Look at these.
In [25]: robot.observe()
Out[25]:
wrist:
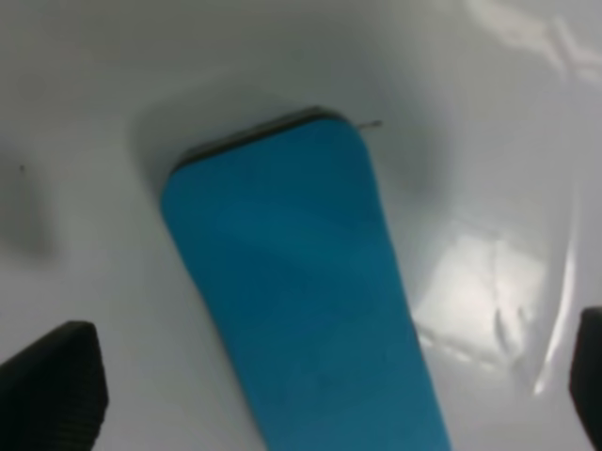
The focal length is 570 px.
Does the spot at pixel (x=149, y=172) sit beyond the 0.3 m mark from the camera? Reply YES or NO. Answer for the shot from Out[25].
NO.
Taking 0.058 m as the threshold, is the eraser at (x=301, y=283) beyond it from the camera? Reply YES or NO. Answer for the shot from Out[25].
YES.
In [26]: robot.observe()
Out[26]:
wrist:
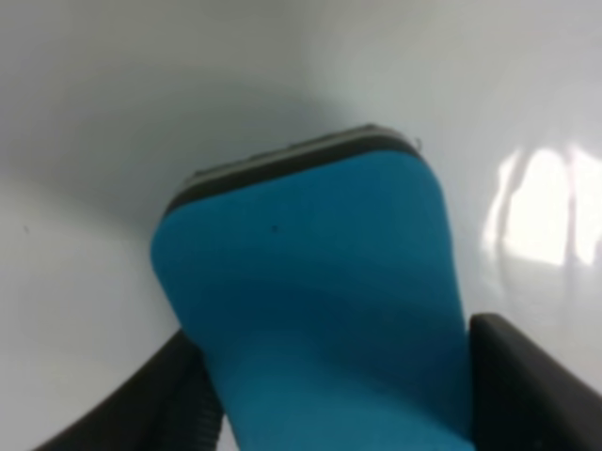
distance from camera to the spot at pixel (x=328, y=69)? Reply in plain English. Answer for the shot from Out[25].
0.137 m from the camera.
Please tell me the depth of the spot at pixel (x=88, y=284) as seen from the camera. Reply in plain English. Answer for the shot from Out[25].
The spot at pixel (x=88, y=284) sits about 0.148 m away.
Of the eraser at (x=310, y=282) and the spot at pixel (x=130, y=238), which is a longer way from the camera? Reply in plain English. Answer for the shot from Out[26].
The spot at pixel (x=130, y=238) is further.
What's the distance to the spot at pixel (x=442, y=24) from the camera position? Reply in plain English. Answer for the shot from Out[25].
0.137 m, roughly.
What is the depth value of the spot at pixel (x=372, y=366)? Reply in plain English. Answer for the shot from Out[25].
Depth: 0.154 m.
